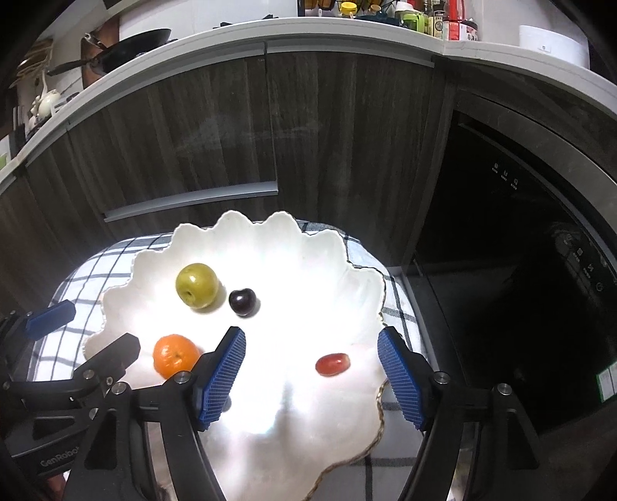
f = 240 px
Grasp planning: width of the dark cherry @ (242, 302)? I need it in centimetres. Maybe 2.9 cm.
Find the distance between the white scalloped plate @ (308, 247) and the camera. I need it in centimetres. About 23.9 cm from the camera.
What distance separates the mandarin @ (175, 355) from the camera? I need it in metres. I'd say 0.169 m.
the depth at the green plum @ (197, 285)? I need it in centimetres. 21.9 cm.
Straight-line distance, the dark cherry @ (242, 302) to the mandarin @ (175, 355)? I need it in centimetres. They're about 8.5 cm apart.
